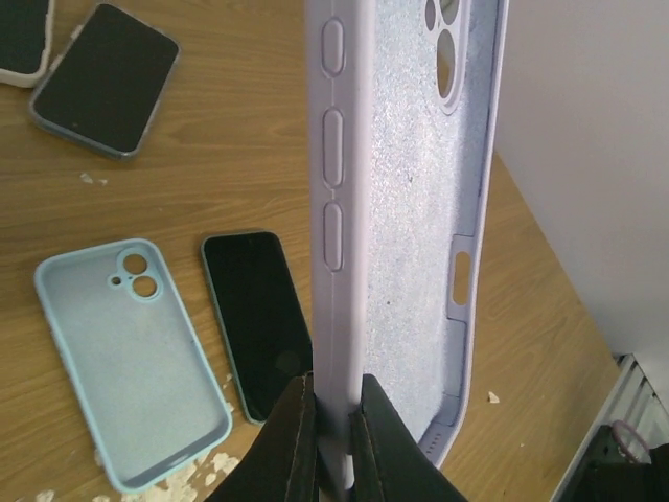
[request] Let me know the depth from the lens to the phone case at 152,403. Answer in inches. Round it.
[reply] It's roughly 10 in from the lens.
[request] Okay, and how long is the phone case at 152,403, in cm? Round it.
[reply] I make the phone case at 152,403 about 15 cm.
